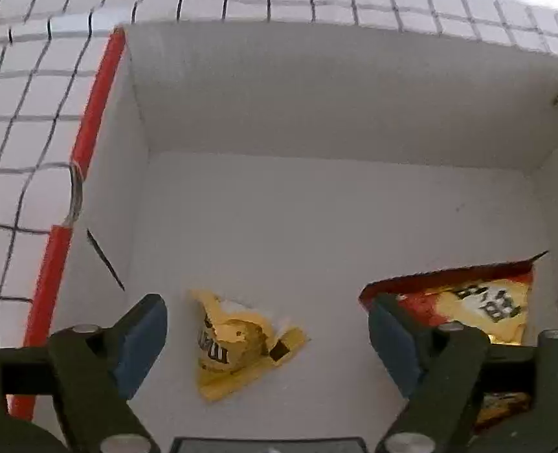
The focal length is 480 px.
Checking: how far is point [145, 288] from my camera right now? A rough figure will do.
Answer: approximately 26 cm
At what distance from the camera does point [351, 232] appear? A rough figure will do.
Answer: approximately 28 cm
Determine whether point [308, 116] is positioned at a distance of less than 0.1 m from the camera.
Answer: no
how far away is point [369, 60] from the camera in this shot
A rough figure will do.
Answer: approximately 24 cm
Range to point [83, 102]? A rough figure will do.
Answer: approximately 32 cm
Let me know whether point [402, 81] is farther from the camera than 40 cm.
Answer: no
